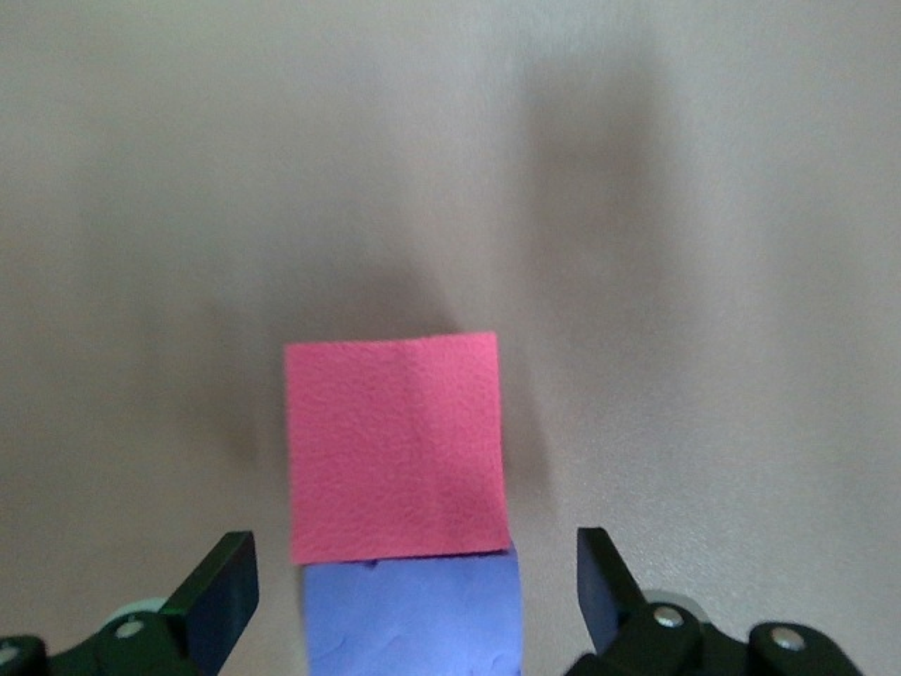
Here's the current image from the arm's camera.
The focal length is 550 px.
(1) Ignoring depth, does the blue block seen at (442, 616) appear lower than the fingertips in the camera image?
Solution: Yes
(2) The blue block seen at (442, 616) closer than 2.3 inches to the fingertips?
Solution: Yes
